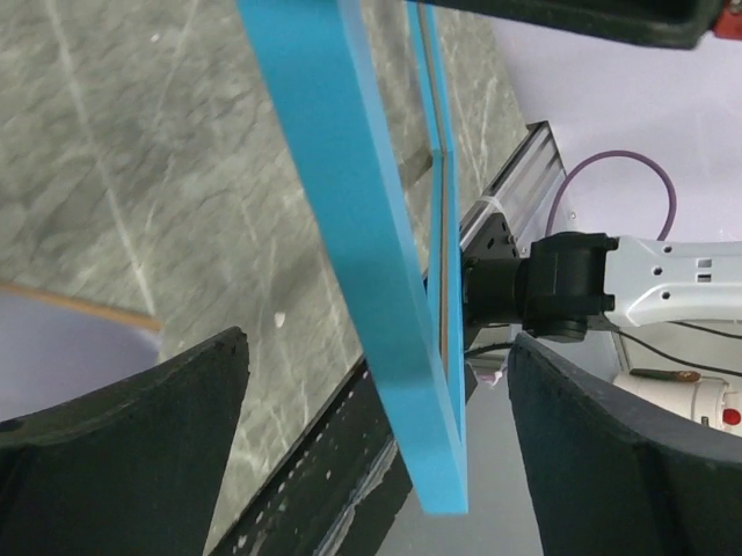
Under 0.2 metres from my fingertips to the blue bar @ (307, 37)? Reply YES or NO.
YES
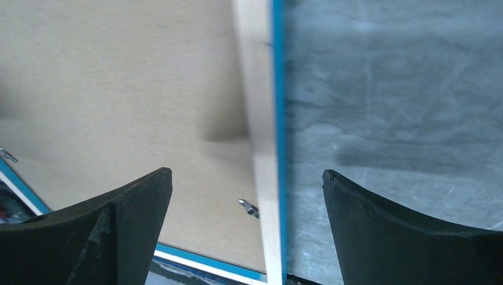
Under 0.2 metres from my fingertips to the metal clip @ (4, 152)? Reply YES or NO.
NO
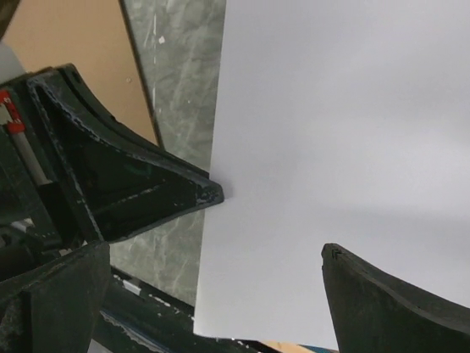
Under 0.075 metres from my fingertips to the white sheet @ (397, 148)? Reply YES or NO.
NO
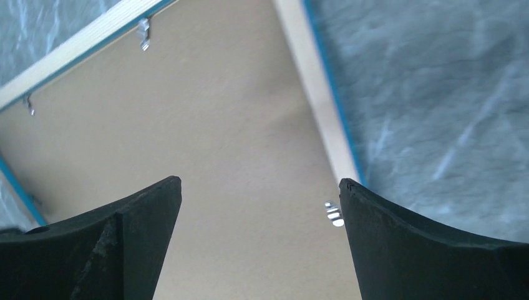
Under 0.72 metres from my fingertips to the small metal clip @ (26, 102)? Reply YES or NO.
YES
